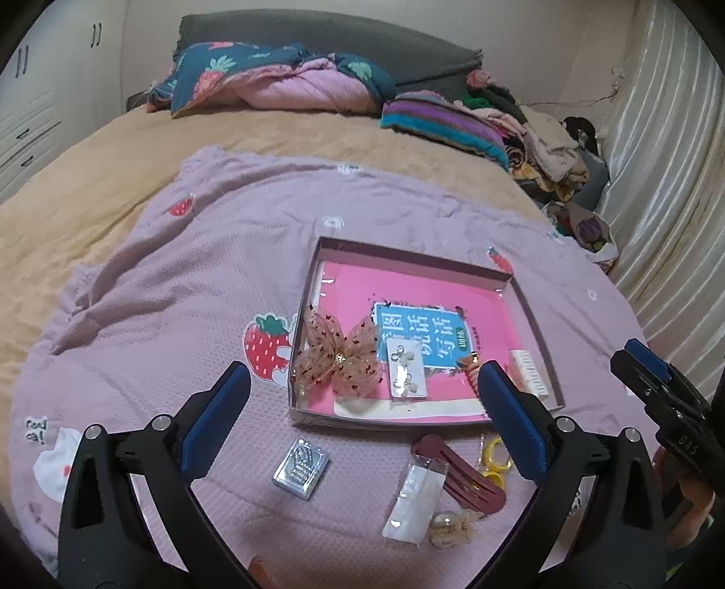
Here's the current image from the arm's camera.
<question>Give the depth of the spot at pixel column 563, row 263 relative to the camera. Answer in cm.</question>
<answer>54.7</answer>
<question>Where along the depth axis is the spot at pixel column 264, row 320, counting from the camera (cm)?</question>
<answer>28.2</answer>
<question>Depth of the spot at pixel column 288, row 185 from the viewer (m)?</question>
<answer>0.469</answer>
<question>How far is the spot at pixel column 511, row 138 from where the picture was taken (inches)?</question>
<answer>50.4</answer>
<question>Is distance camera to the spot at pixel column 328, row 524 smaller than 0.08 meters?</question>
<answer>nope</answer>
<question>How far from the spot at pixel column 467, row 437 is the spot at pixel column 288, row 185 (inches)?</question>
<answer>18.7</answer>
